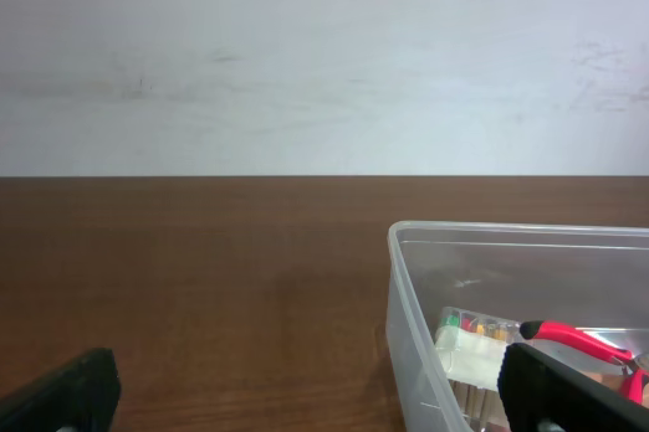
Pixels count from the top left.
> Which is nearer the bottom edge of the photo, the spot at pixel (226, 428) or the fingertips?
the spot at pixel (226, 428)
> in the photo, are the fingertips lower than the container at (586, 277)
yes
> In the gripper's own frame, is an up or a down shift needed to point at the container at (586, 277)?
down
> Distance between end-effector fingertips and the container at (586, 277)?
32.5 cm
